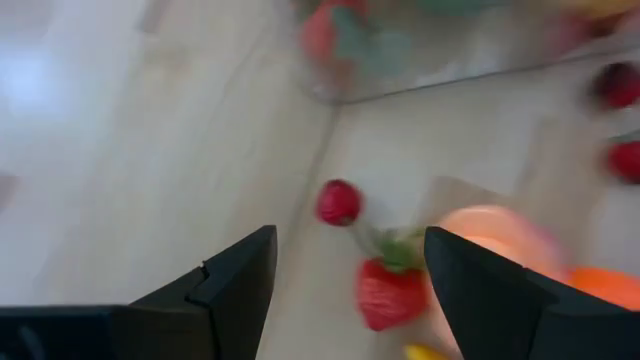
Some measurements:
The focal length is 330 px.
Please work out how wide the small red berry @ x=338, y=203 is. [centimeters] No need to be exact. About 2 centimeters across.
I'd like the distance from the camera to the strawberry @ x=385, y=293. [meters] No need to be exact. 0.14 meters from the camera.
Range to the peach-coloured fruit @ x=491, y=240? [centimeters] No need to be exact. I'd say 13 centimeters.
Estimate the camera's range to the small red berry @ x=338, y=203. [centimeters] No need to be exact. Maybe 14 centimeters.
